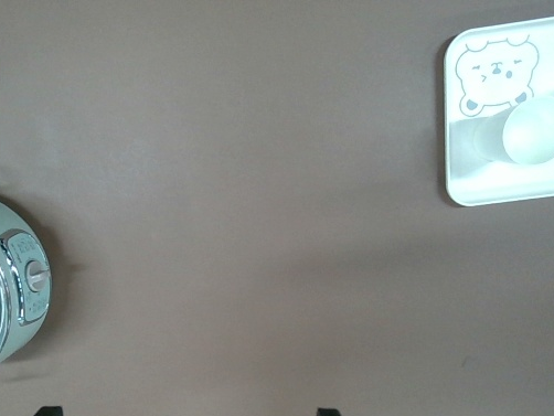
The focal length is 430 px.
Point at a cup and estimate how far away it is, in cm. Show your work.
Position in the image: (525, 135)
Edge pixels: (519, 104), (519, 163)
Apparent size = 163 - 104 = 59 px
Physical size ~ 6.7 cm
Distance from the camera = focal length * physical size / apparent size = 430 * 6.7 / 59 = 48.8 cm
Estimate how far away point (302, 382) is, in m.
0.652
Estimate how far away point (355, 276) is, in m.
0.614
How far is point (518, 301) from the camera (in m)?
0.613
